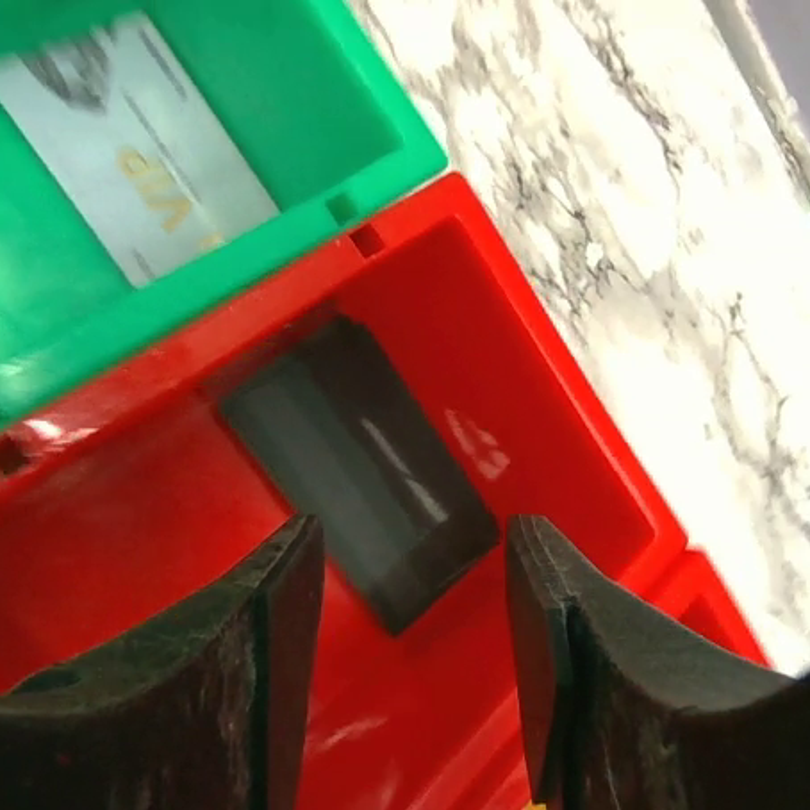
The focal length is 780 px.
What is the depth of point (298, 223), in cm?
17.7
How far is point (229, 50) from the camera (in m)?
0.22
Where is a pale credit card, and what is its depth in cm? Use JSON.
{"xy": [102, 99], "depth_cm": 23.0}
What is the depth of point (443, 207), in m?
0.19
